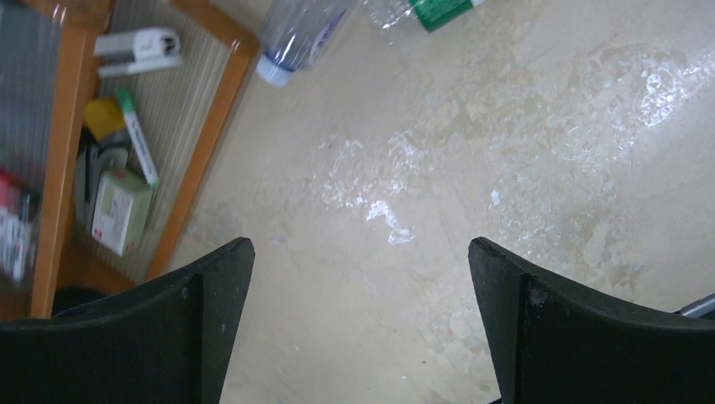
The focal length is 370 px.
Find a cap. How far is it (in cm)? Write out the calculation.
Position in the image: (276, 76)
Opposite edges: (258, 64), (288, 82)
Size in pixels = sqrt((288 - 258)^2 + (82 - 64)^2) = 35 px
Physical size: about 3.1 cm
Depth = focal length * physical size / size in pixels = 370 * 3.1 / 35 = 32.8 cm
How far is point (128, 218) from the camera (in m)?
0.468
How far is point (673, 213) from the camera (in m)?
0.320
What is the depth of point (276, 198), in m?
0.449
